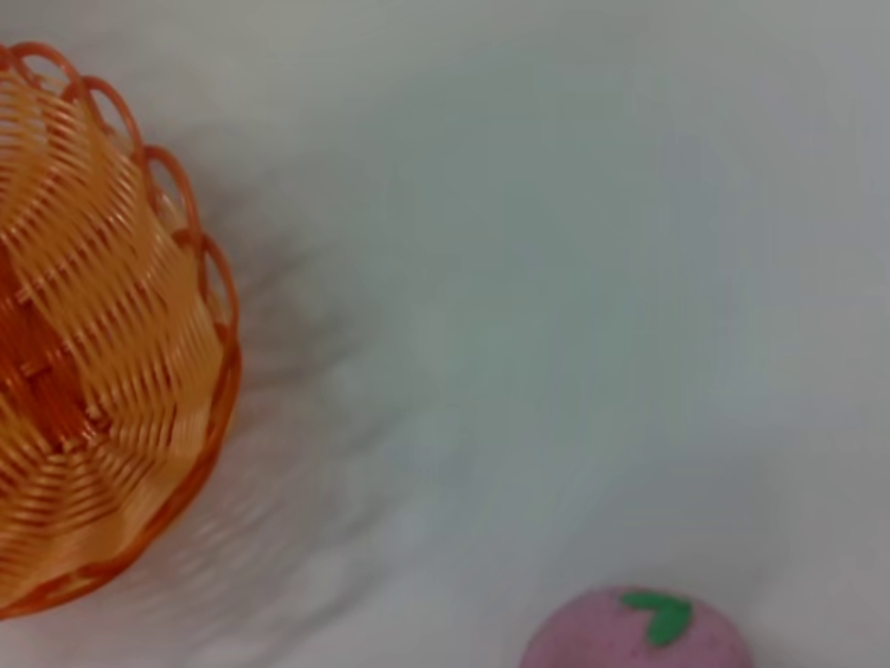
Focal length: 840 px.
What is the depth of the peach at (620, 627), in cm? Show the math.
True size ≈ 4.8 cm
Opposite edges: (540, 627), (734, 627)
Size in pixels = 734 - 540 = 194 px
Depth = focal length × true size / size in pixels = 840 × 4.8 / 194 = 20.8 cm
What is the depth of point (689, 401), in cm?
23.7
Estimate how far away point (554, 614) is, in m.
0.215
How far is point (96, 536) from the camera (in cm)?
20.8
